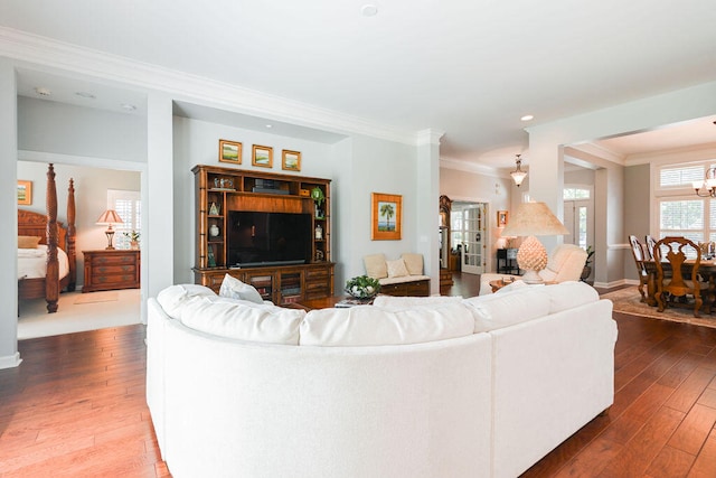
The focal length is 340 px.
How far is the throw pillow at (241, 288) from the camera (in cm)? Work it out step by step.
Edges: (221, 282), (263, 302)
Actual size ~ 31.5 cm
Size in the image = sqrt((263 - 221)**2 + (302 - 282)**2) = 47 px
Distance from the camera = focal length * actual size / size in the image = 340 * 31.5 / 47 = 227.9 cm
